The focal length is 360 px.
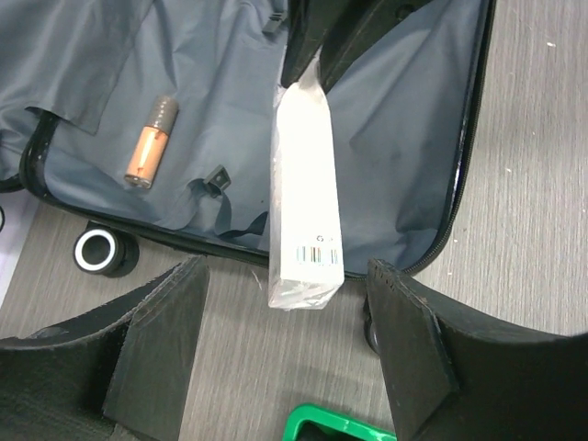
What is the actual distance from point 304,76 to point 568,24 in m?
0.384

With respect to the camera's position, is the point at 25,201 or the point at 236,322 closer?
the point at 236,322

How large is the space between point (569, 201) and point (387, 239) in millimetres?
187

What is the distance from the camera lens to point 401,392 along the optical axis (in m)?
0.105

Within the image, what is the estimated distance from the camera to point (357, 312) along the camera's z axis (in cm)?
37.1

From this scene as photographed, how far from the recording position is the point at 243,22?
1.496 feet

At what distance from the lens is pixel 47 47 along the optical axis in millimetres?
391

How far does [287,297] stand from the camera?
0.510 feet

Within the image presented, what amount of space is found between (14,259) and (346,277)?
45.5 centimetres

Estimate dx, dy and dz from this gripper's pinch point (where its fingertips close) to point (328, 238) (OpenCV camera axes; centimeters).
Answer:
(1.8, -1.1, 0.6)

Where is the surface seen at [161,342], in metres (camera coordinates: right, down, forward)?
(-0.036, 0.032, 0.097)

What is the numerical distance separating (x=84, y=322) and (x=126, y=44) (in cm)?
45.2

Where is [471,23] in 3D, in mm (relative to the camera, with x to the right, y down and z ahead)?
(156, -175, 314)

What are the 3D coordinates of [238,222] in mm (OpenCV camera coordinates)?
(-62, 0, 397)

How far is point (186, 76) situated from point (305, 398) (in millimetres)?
417

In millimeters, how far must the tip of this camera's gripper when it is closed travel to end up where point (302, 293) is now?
14

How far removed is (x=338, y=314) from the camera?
0.374 meters

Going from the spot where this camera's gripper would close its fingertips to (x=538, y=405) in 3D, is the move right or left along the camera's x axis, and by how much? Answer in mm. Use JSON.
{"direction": "right", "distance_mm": 39}

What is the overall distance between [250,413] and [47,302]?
0.952 ft

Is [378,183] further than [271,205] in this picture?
Yes

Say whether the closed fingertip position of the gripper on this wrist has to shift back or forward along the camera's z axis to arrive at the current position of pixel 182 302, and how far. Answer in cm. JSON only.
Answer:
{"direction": "back", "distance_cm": 3.4}

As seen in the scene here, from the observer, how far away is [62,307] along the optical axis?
17.28 inches

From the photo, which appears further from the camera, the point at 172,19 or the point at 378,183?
the point at 172,19

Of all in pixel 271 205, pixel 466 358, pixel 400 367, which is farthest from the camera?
pixel 271 205

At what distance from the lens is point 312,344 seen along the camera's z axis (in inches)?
14.64

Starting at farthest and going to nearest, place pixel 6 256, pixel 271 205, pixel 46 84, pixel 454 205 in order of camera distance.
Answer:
1. pixel 6 256
2. pixel 46 84
3. pixel 454 205
4. pixel 271 205

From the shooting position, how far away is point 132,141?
1.489ft
